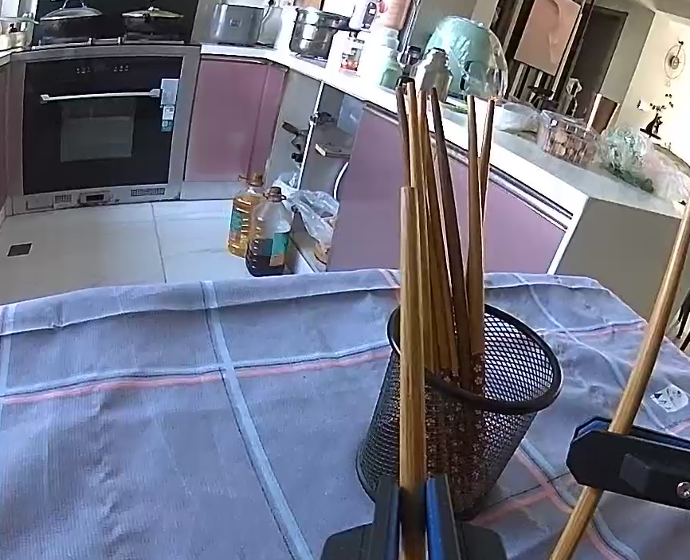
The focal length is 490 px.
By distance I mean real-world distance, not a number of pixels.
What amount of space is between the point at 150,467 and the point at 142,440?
0.063 feet

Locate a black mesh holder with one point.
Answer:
(468, 409)

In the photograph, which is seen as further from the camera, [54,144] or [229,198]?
[229,198]

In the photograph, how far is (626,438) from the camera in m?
0.126

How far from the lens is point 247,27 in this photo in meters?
2.209

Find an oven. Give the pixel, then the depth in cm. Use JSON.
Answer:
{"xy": [102, 130], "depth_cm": 205.3}

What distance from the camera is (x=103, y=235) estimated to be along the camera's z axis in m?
1.976

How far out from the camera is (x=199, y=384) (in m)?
0.299

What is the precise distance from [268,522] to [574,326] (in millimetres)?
384

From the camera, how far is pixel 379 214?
1.340 m

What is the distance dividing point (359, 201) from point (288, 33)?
4.154ft

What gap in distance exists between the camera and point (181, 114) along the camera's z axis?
2.178 meters

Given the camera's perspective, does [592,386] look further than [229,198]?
No

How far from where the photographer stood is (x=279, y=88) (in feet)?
7.011

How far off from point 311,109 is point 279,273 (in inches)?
25.70

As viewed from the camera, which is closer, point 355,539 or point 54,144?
point 355,539

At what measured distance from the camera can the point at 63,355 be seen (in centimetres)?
28.8

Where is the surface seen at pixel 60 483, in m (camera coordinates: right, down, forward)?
(-0.154, 0.097, 0.210)

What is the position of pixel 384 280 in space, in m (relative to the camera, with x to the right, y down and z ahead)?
(0.035, 0.000, 0.444)
